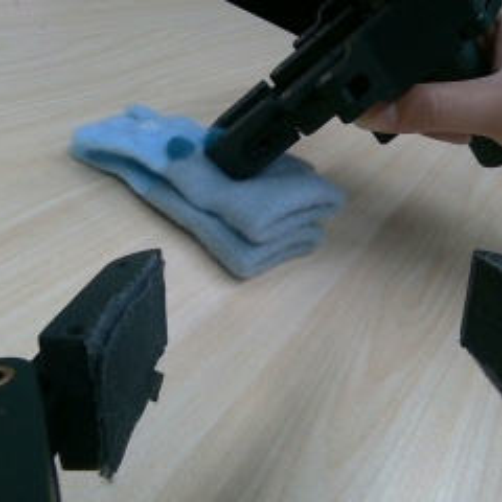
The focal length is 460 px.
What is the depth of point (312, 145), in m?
0.316
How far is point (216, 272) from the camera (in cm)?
20.1
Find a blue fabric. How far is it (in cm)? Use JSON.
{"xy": [252, 218], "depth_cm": 19.2}
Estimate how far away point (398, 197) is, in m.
0.297
